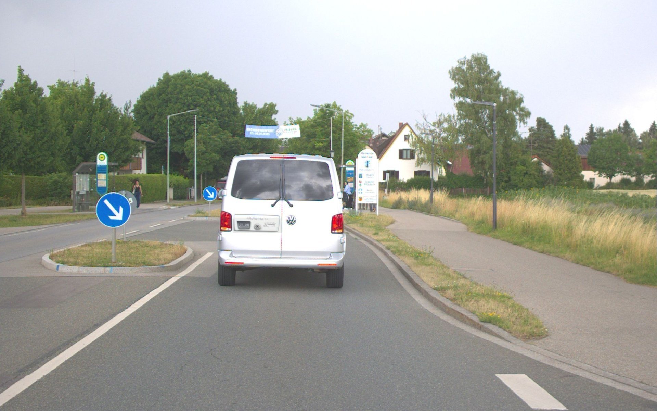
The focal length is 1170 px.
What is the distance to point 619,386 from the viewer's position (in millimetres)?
9251

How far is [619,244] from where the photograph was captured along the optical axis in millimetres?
24109

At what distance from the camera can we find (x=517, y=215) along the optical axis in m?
37.7

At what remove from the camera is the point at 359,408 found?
8105 mm

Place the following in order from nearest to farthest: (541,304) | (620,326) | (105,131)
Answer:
(620,326) → (541,304) → (105,131)

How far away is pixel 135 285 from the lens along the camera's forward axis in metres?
16.9

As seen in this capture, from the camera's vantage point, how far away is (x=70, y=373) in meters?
9.40

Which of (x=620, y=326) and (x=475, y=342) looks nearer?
(x=475, y=342)

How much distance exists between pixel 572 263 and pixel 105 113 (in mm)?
44682

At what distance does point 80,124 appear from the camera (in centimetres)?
6423

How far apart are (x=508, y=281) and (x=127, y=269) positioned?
6238 millimetres

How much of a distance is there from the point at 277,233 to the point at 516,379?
730 cm

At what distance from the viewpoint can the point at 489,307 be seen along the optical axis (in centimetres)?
1408

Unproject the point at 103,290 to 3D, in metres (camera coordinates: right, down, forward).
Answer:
(-3.07, 1.22, 16.18)

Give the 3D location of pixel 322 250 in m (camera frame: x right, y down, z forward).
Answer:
(-0.06, 0.69, 16.34)

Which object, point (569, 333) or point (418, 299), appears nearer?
point (569, 333)

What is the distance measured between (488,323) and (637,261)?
34.3 feet

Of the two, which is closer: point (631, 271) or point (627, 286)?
point (627, 286)

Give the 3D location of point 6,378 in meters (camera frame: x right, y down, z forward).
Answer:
(-2.44, 1.34, 8.96)

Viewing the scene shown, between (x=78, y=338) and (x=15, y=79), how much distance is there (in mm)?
38107

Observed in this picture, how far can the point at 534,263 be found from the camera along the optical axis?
2345 cm

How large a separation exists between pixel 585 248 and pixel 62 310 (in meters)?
15.8

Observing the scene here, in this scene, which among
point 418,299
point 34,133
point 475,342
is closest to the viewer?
point 475,342
